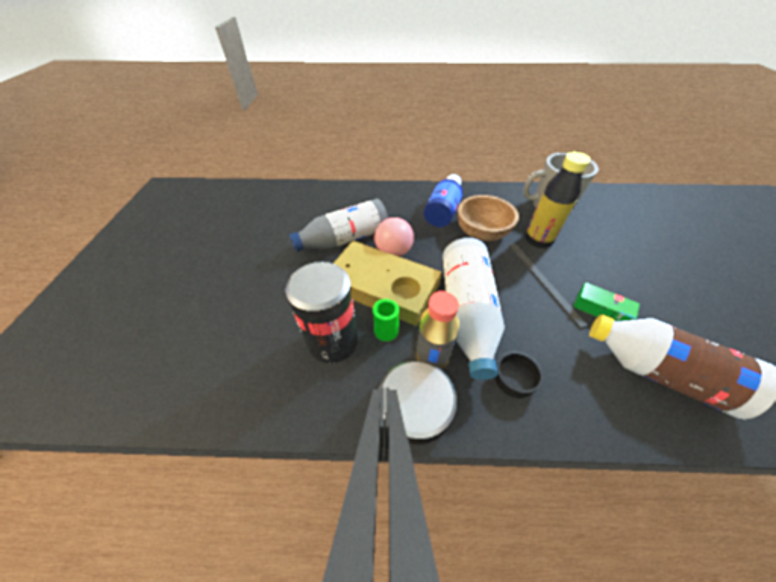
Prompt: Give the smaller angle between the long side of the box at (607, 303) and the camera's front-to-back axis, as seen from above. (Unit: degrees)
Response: 56

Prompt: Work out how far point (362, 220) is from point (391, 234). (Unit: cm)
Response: 6.7

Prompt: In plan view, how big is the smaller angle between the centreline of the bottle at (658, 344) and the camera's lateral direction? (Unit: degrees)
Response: 32

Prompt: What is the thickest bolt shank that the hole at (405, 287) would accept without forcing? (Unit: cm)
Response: 4.2

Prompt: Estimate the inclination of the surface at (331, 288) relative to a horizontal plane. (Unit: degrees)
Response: 1

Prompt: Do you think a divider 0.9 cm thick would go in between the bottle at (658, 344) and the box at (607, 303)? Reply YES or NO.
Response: YES

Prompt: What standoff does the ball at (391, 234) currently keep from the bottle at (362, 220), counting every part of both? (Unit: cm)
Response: 1.2

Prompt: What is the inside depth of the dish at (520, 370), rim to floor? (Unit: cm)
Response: 1.9

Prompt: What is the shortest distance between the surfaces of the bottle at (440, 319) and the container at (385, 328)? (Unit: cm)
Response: 3.4

